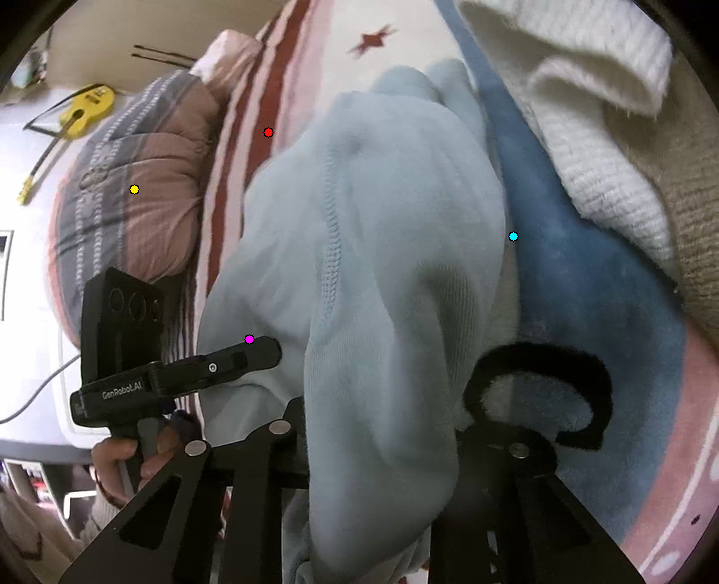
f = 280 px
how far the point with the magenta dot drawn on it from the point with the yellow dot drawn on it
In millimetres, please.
417 mm
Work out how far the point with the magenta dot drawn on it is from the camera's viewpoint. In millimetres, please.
159 mm
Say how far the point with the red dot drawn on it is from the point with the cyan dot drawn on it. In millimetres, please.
297 mm
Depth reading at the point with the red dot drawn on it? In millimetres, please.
269 mm
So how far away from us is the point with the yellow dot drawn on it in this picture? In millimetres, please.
330 mm
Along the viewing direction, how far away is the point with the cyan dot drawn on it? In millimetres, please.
97 mm
